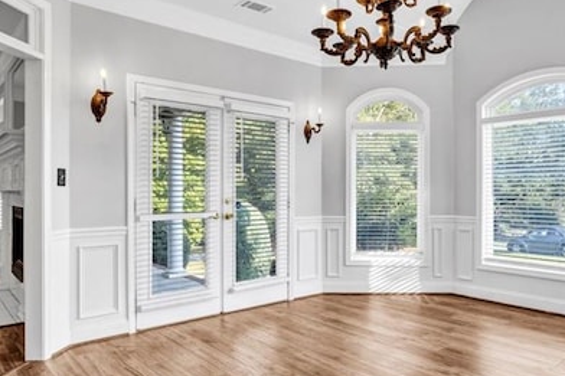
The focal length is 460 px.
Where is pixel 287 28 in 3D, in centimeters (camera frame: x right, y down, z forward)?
(7, -173, 499)

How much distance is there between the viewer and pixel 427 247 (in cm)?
541

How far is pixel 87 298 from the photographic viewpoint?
4038 millimetres

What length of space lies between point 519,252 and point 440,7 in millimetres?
3356

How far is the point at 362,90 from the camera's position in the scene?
558 cm

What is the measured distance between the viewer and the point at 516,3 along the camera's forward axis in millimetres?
4701

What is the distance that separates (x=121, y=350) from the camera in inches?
150

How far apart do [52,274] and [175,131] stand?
5.32ft

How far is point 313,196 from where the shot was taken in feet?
18.4

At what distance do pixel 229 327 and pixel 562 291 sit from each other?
11.0ft

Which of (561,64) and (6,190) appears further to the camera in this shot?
(6,190)

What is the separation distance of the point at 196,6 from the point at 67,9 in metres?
1.11

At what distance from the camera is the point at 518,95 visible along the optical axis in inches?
189

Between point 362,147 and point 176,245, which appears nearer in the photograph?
point 176,245

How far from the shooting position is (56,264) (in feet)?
12.5

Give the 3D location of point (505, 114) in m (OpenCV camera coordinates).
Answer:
(2.50, -0.83, 4.89)

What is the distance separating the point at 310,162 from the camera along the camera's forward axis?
5.58 meters

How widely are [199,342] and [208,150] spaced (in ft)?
6.07

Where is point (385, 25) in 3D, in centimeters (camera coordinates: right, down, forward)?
(65, -102, 283)

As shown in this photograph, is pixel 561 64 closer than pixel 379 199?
Yes

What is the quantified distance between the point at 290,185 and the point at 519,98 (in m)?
2.75
